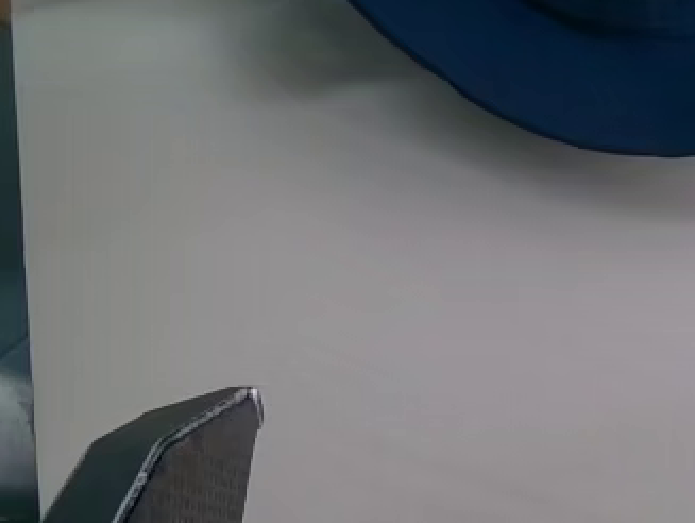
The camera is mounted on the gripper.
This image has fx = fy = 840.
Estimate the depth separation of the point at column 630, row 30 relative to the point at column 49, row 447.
8.9 centimetres
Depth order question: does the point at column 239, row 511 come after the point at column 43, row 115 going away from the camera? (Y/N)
N
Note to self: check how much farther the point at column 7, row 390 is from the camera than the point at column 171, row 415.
44.4 centimetres
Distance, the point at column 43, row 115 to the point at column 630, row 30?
26.3 centimetres
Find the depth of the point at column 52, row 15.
42.6 centimetres
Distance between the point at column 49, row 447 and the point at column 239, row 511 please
21.7 centimetres
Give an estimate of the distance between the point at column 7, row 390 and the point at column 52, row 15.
23.2 centimetres
